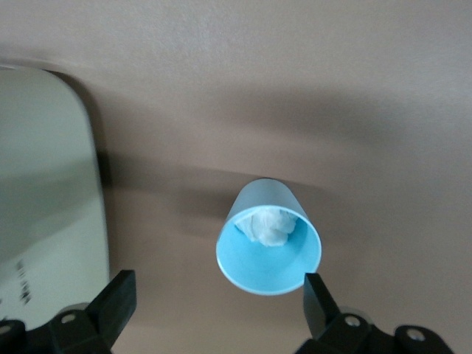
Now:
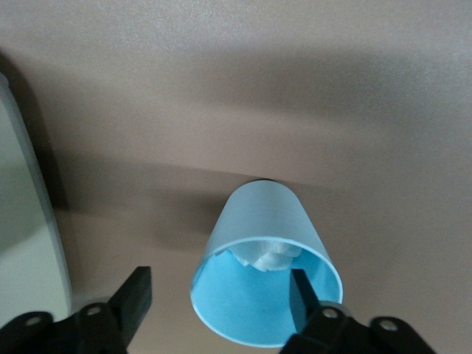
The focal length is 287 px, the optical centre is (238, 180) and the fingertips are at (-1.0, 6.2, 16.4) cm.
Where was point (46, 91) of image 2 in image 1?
[108, 110]
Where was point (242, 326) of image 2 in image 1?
[250, 280]
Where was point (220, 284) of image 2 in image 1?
[234, 255]
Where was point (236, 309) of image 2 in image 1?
[246, 270]
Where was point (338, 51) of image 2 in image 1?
[319, 87]
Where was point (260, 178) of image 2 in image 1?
[264, 177]
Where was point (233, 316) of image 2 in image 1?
[245, 274]
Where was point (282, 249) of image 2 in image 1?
[279, 225]
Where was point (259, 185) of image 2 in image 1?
[263, 182]
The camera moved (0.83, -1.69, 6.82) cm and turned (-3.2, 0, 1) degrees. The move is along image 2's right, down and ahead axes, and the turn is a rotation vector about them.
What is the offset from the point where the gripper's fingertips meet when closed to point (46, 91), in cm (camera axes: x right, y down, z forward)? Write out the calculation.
In image 1: (108, 110)
Lens distortion: small
Without the rotation = (108, 110) rotated by (3.2, 0, -1) degrees = (105, 95)
Shift in x = 105 - 46 = 59 px
Pixels from centre = 105 - 238 = -133 px
Depth = (focal length * move right - pixels from centre * move ahead) / shift = (287 * 0.83 - (-133) * 6.82) / 59 = (238.21 - (-907.06)) / 59 = 1145.27 / 59 = 19.4 cm
Right of the camera ~ -13.2 cm
Down from the camera ~ -6.0 cm
From the fingertips = (right, down, depth) - fingertips = (-13.2, -6.0, 19.4) - (-1.0, 6.2, 16.4) = (-12.2, -12.2, 3.0) cm
Would the fingertips close on that exact spot? no
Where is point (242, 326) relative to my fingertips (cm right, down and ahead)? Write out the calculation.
In image 1: (250, 280)
Lens distortion: small
Without the rotation = (250, 280) rotated by (3.2, 0, -1) degrees = (251, 262)
Shift in y = 262 - 326 = -64 px
Pixels from centre = 262 - 180 = 82 px
Depth = (focal length * move down - pixels from centre * move ahead) / shift = (287 * (-1.69) - 82 * 6.82) / (-64) = (-485.03 - 559.24) / (-64) = -1044.27 / (-64) = 16.3 cm
Right of the camera = (x - centre x) * depth / focal length = (242 - 238) * 16.3 / 287 = 0.2 cm
Down from the camera = (y - centre y) * depth / focal length = (326 - 180) * 16.3 / 287 = 8.3 cm
From the fingertips = (right, down, depth) - fingertips = (0.2, 8.3, 16.3) - (-1.0, 6.2, 16.4) = (1.2, 2.1, -0.1) cm
Would the fingertips close on that exact spot? no
